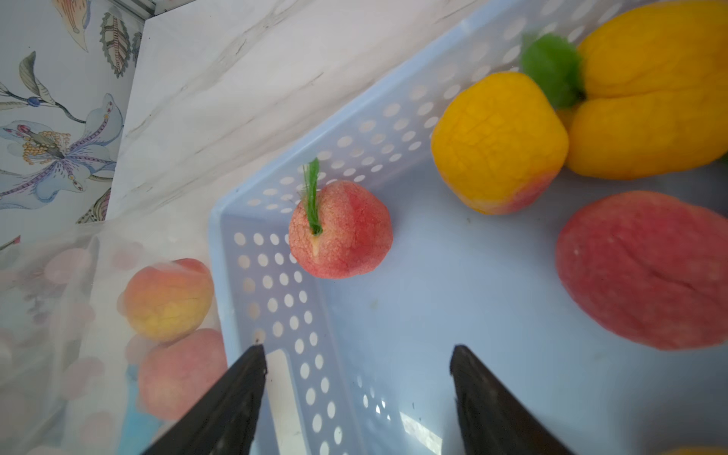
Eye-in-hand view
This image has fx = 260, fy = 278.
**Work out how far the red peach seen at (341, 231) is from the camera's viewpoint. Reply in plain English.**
In camera coordinates, the red peach seen at (341, 231) has a depth of 147 mm.

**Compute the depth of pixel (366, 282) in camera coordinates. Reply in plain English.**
The distance from the camera to pixel (366, 282) is 195 mm.

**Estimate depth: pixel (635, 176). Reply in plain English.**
The range from the camera to pixel (635, 176) is 108 mm.

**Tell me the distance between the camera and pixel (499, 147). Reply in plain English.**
From where the picture was taken, pixel (499, 147) is about 106 mm away.

